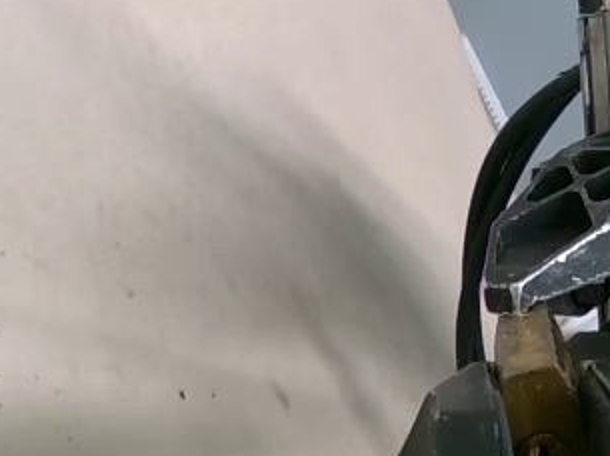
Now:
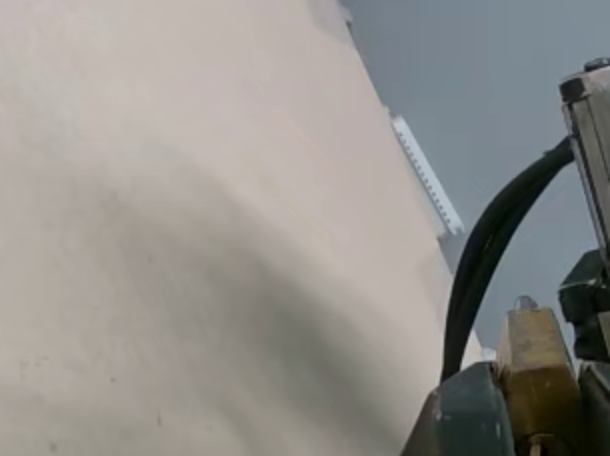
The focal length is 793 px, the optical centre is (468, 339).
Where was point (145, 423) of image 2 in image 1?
[217, 287]
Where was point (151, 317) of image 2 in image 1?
[224, 183]
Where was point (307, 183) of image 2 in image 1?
[377, 75]
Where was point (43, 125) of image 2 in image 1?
out of view
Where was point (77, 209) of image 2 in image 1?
[153, 62]
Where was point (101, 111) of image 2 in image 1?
out of view
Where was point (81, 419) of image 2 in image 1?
[155, 274]
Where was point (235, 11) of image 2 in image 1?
out of view
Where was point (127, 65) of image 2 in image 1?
out of view
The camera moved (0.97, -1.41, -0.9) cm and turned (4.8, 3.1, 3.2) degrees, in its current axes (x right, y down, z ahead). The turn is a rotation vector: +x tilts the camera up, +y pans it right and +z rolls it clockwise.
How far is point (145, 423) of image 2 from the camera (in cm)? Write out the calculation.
Same point in image 1: (217, 287)
Lens distortion: small
With the camera's turn undone = (217, 287) rotated by (-4.8, -3.1, -3.2) degrees = (169, 369)
Parallax in y = 369 - 423 = -54 px
Pixels from centre = 369 - 339 = 30 px
Depth = (focal length * move down - pixels from centre * move ahead) / parallax = (793 * (-1.41) - 30 * (-0.9)) / (-54) = (-1118.13 - (-27)) / (-54) = -1091.13 / (-54) = 20.2 cm
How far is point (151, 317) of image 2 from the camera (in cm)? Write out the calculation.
Same point in image 1: (224, 183)
Lens distortion: small
With the camera's turn undone = (224, 183) rotated by (-4.8, -3.1, -3.2) degrees = (173, 264)
Parallax in y = 264 - 317 = -53 px
Pixels from centre = 264 - 339 = -75 px
Depth = (focal length * move down - pixels from centre * move ahead) / parallax = (793 * (-1.41) - (-75) * (-0.9)) / (-53) = (-1118.13 - 67.5) / (-53) = -1185.63 / (-53) = 22.4 cm
